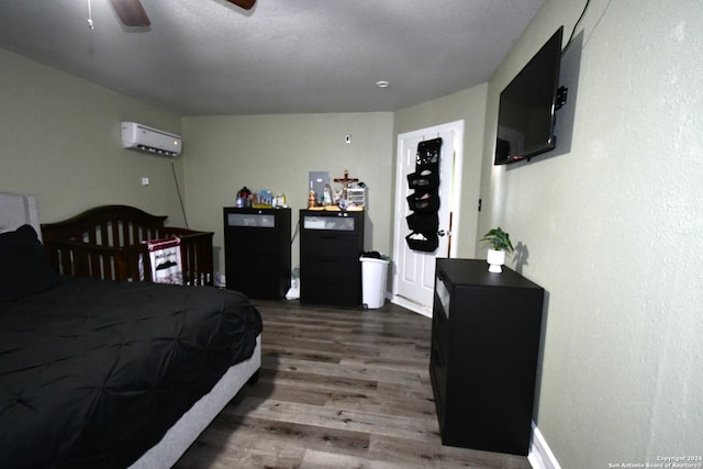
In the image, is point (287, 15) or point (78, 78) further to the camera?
point (78, 78)

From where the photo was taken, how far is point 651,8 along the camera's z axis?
89 centimetres

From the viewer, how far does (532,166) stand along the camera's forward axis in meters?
1.69

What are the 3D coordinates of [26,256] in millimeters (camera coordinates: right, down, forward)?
(-2054, 139, 1852)

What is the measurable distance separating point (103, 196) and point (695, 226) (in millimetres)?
4123

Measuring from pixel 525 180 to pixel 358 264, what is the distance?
2.05 meters

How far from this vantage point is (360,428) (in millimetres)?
1637

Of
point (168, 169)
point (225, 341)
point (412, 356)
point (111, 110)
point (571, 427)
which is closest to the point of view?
point (571, 427)

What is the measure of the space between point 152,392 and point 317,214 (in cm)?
256

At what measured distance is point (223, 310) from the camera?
165 centimetres

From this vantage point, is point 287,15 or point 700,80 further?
point 287,15

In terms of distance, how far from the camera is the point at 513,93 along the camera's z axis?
174 cm

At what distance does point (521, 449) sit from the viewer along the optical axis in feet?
4.87

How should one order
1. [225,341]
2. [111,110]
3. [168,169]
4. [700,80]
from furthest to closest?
1. [168,169]
2. [111,110]
3. [225,341]
4. [700,80]

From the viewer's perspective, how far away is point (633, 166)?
938mm

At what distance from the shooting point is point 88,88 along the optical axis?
9.22 feet

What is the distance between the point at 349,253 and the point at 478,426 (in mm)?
2202

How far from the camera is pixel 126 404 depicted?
3.34ft

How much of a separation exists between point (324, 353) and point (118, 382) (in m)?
1.61

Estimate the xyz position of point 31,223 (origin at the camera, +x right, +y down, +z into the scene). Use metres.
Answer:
(-2.48, -0.08, 2.26)

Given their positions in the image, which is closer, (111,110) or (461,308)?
(461,308)

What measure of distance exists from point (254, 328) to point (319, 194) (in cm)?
237

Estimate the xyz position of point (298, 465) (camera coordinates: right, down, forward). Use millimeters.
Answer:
(-254, 1102, 1397)
